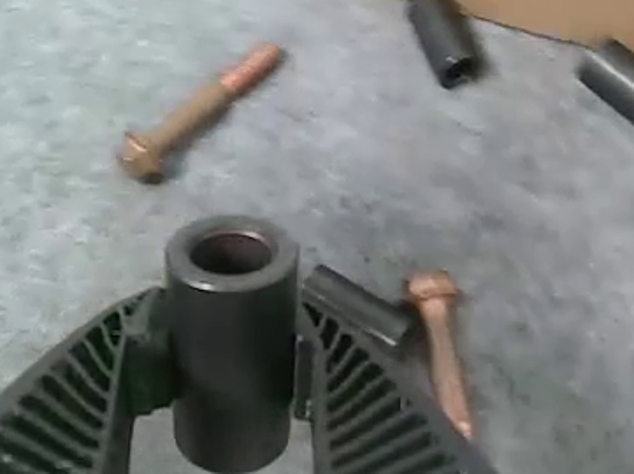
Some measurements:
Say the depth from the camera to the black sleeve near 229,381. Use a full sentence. The distance between the lens and the black sleeve near 229,381 is 115 millimeters.
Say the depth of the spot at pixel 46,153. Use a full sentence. The distance between the lens and the spot at pixel 46,153 is 296 millimeters.
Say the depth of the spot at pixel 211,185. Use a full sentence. The distance between the lens and the spot at pixel 211,185 is 283 millimeters.
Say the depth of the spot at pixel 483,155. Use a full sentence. The distance between the lens and the spot at pixel 483,155 is 278 millimeters.
